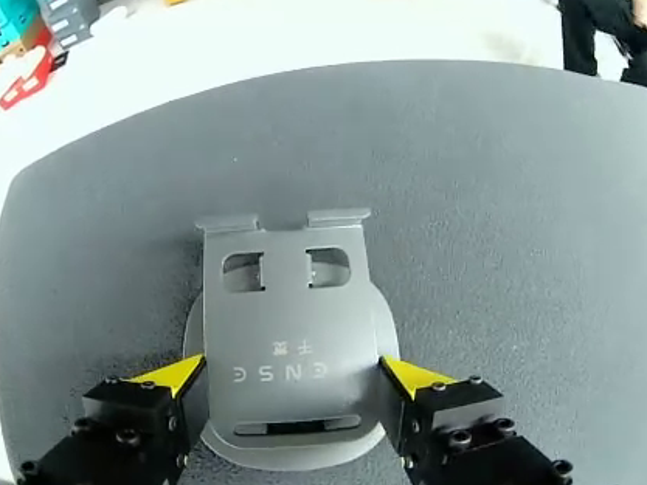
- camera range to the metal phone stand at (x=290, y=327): 4.0 inches
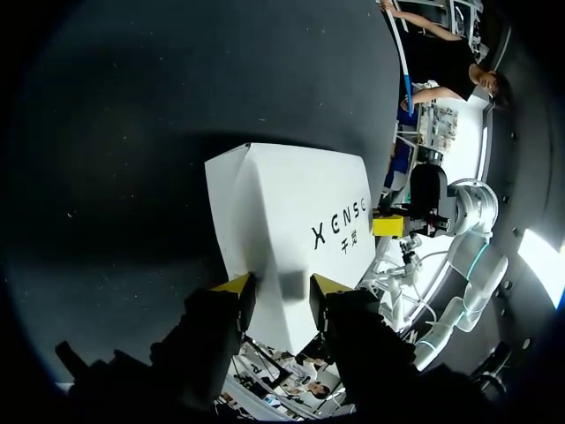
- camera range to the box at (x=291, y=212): 4.4 inches
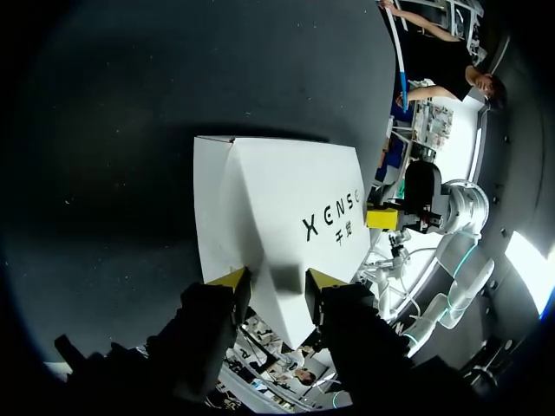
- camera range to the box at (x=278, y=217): 4.4 inches
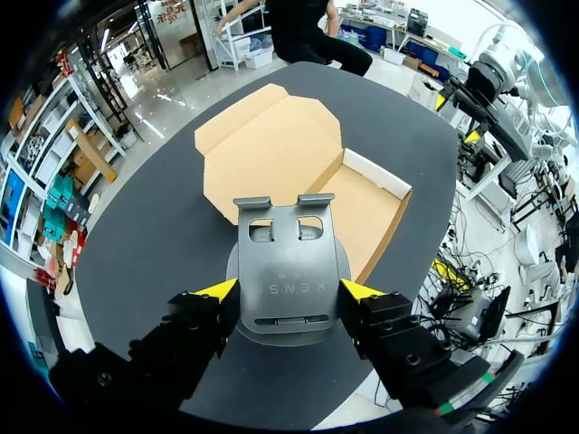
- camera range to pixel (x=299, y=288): 3.6 inches
